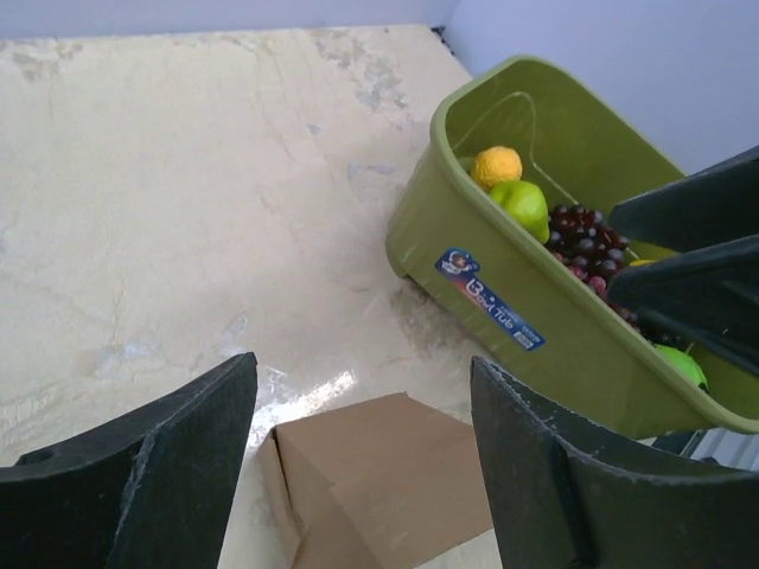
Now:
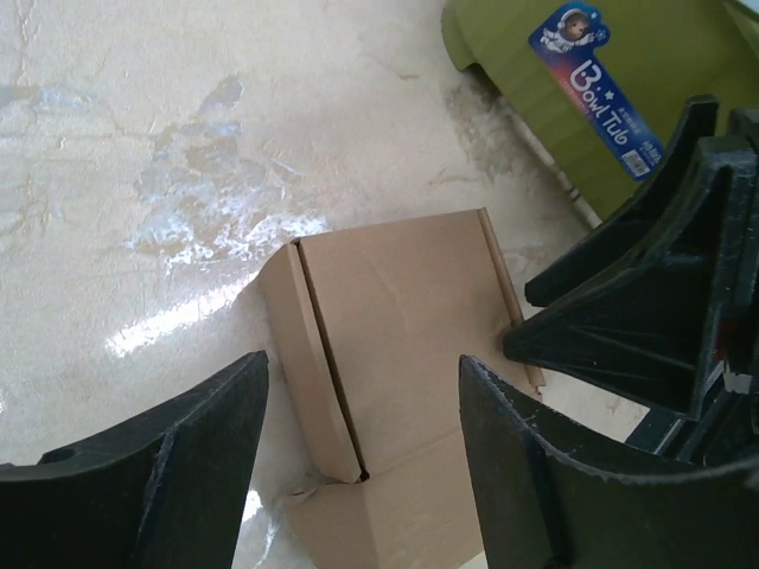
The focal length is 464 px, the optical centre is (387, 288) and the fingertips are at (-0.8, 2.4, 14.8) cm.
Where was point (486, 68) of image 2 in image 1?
[415, 278]
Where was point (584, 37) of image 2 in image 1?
[466, 266]
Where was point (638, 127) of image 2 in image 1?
[516, 317]
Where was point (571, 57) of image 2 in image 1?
[462, 277]
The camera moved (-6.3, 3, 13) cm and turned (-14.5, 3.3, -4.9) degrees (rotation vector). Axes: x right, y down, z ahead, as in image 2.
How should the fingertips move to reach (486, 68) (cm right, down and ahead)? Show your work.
Match in image 1: (415, 278)
Lens distortion: small
Without the rotation = (415, 278) rotated by (14.5, -3.3, 4.9) degrees = (395, 159)
Disparity in x = 395 - 486 = -91 px
Pixels from centre = 395 - 387 = 8 px
Depth = (focal length * move right - pixels from centre * move ahead) / disparity = (464 * (-6.3) - 8 * 13) / (-91) = (-2923.2 - 104) / (-91) = -3027.2 / (-91) = 33.3 cm
Right of the camera ≈ 7.2 cm
Down from the camera ≈ -15.9 cm
Offset = (right, down, depth) - fingertips = (7.2, -15.9, 33.3) - (-0.8, 2.4, 14.8) = (8.0, -18.3, 18.5) cm
Would closing now pinch that exact spot? no
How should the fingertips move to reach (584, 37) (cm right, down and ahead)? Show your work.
Match in image 1: (466, 266)
Lens distortion: small
Without the rotation = (466, 266) rotated by (14.5, -3.3, 4.9) degrees = (448, 151)
Disparity in x = 448 - 584 = -136 px
Pixels from centre = 448 - 387 = 61 px
Depth = (focal length * move right - pixels from centre * move ahead) / disparity = (464 * (-6.3) - 61 * 13) / (-136) = (-2923.2 - 793) / (-136) = -3716.2 / (-136) = 27.3 cm
Right of the camera ≈ 11.8 cm
Down from the camera ≈ -15.0 cm
Offset = (right, down, depth) - fingertips = (11.8, -15.0, 27.3) - (-0.8, 2.4, 14.8) = (12.6, -17.4, 12.5) cm
Would closing now pinch that exact spot? no
